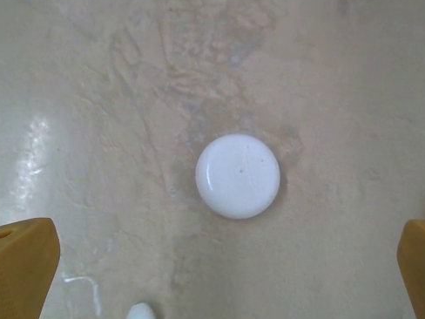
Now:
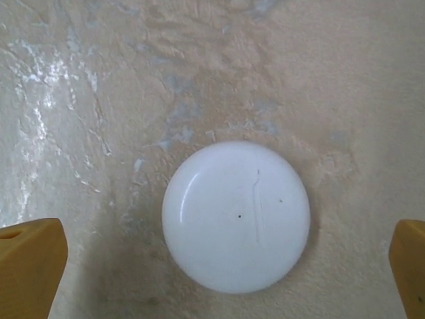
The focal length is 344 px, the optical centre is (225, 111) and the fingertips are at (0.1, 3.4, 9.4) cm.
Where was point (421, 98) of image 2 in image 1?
[335, 103]
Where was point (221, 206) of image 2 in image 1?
[229, 167]
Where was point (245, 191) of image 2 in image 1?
[242, 157]
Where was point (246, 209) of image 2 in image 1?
[244, 167]
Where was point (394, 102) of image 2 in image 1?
[320, 107]
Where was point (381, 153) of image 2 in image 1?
[316, 136]
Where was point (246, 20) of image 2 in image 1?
[227, 68]
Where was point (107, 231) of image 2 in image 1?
[161, 198]
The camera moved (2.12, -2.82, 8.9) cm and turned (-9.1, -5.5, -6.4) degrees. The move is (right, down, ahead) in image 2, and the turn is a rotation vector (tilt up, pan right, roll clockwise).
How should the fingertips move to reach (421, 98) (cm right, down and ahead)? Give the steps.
Same point in image 1: (335, 103)
Lens distortion: small
With the camera's turn undone = (335, 103) rotated by (9.1, 5.5, 6.4) degrees = (378, 61)
Shift in x = 378 - 421 = -43 px
Pixels from centre = 378 - 225 = 153 px
Depth = (focal length × move right - pixels from centre × move ahead) / shift = (344 × 2.12 - 153 × 8.9) / (-43) = (729.28 - 1361.7) / (-43) = -632.42 / (-43) = 14.7 cm
Right of the camera = (x - centre x) × depth / focal length = (421 - 225) × 14.7 / 344 = 8.4 cm
Down from the camera = (y - centre y) × depth / focal length = (98 - 111) × 14.7 / 344 = -0.6 cm
Offset = (right, down, depth) - fingertips = (8.4, -0.6, 14.7) - (0.1, 3.4, 9.4) = (8.3, -4.0, 5.3) cm
Between the fingers? no
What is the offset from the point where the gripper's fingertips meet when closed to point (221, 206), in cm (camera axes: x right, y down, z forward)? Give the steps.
Same point in image 1: (229, 167)
Lens distortion: small
With the camera's turn undone = (229, 167) rotated by (9.1, 5.5, 6.4) degrees = (259, 114)
Shift in y = 114 - 206 = -92 px
Pixels from centre = 114 - 111 = 3 px
Depth = (focal length × move down - pixels from centre × move ahead) / shift = (344 × (-2.82) - 3 × 8.9) / (-92) = (-970.08 - 26.7) / (-92) = -996.78 / (-92) = 10.8 cm
Right of the camera = (x - centre x) × depth / focal length = (221 - 225) × 10.8 / 344 = -0.1 cm
Down from the camera = (y - centre y) × depth / focal length = (206 - 111) × 10.8 / 344 = 3.0 cm
Offset = (right, down, depth) - fingertips = (-0.1, 3.0, 10.8) - (0.1, 3.4, 9.4) = (-0.2, -0.4, 1.4) cm
Between the fingers? maybe
